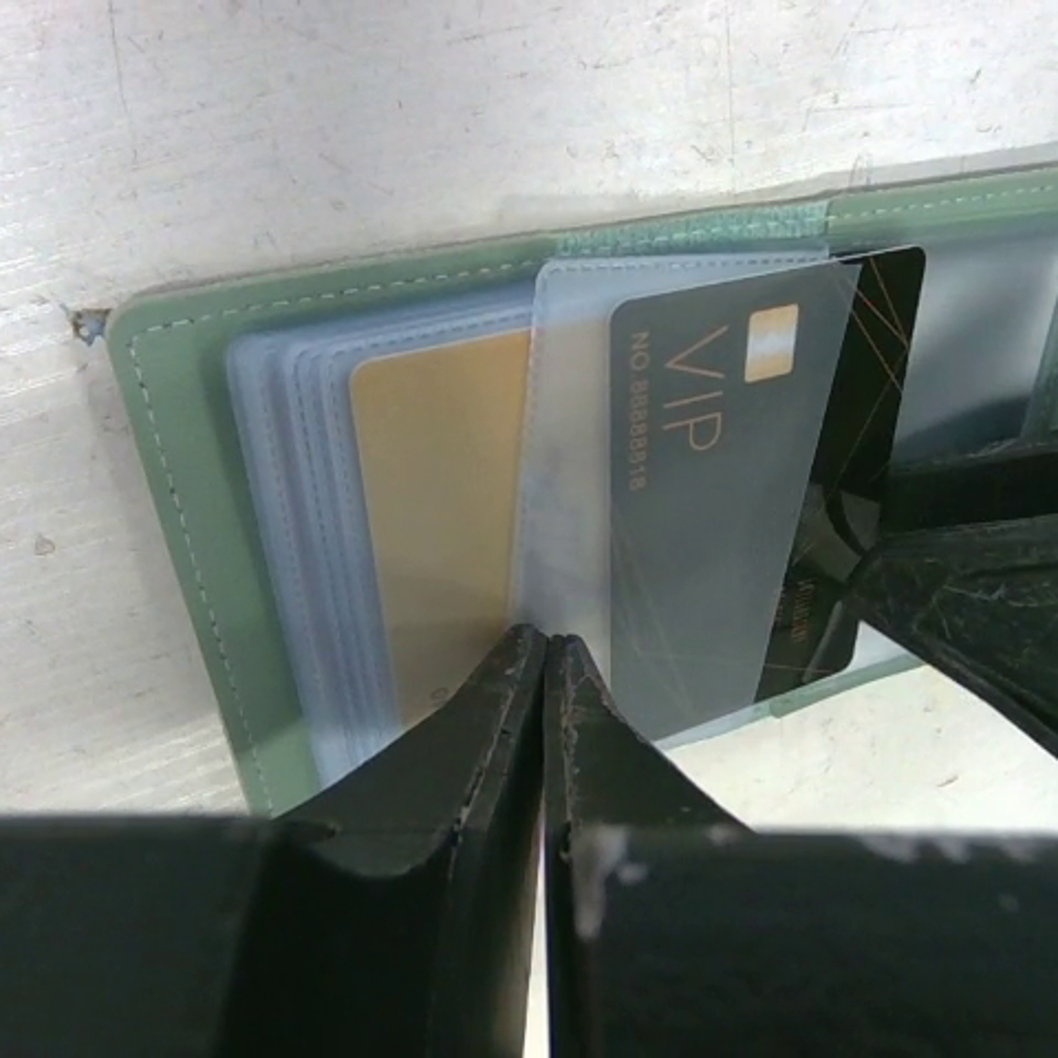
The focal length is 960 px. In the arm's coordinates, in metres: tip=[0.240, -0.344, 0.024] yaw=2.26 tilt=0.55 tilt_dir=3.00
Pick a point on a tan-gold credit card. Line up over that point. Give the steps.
Tan-gold credit card: pixel (435, 397)
Spot straight below the gripper: (521, 616)
Gap right in the picture ≈ -0.011 m
Gap up in the picture ≈ 0.040 m
Picture right, in the arm's axes = (cos(yaw), sin(yaw)) = (cos(2.26), sin(2.26)) = (-0.636, 0.772)
Picture up, in the arm's axes = (-sin(yaw), cos(yaw)) = (-0.772, -0.636)
Move = gap right × picture right + gap up × picture up = -0.011 × (-0.636, 0.772) + 0.040 × (-0.772, -0.636) = (-0.024, -0.034) m
Target = tip + move = (0.240, -0.344) + (-0.024, -0.034) = (0.216, -0.378) m
Length of the move = √((-0.024)² + (-0.034)²) = 0.042 m
Lined up already (within 0.02 m)? 0.042 ≥ 0.02, so no
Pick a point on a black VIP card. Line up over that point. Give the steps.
Black VIP card: pixel (728, 347)
Spot straight below the gripper: (521, 616)
Gap right in the picture ≈ 0.034 m
Gap up in the picture ≈ 0.042 m
Picture right, in the arm's axes = (cos(yaw), sin(yaw)) = (cos(2.26), sin(2.26)) = (-0.636, 0.772)
Picture up, in the arm's axes = (-sin(yaw), cos(yaw)) = (-0.772, -0.636)
Move = gap right × picture right + gap up × picture up = 0.034 × (-0.636, 0.772) + 0.042 × (-0.772, -0.636) = (-0.054, 0.000) m
Target = tip + move = (0.240, -0.344) + (-0.054, 0.000) = (0.186, -0.344) m
Length of the move = √((-0.054)² + 0.000²) = 0.054 m
Lined up already (within 0.02 m)? 0.054 ≥ 0.02, so no
